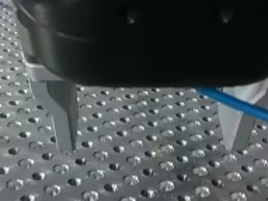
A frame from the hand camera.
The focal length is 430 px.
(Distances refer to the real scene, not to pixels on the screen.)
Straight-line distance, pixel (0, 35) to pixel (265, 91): 0.338 m.
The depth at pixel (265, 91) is 0.144 m.
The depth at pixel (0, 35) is 0.426 m.
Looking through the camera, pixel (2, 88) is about 0.321 m away.
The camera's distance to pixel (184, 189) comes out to 0.236 m.
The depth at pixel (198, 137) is 0.294 m.
